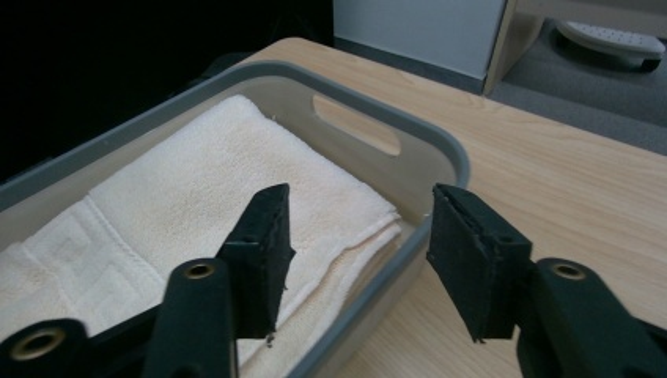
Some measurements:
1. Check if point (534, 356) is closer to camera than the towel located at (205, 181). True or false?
true
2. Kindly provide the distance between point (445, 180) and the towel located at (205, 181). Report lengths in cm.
about 14.0 cm
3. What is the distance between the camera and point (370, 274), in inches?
about 7.3 in
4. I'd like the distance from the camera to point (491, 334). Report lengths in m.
about 0.075 m
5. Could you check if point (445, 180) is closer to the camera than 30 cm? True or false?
true
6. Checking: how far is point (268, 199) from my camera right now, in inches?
about 3.6 in
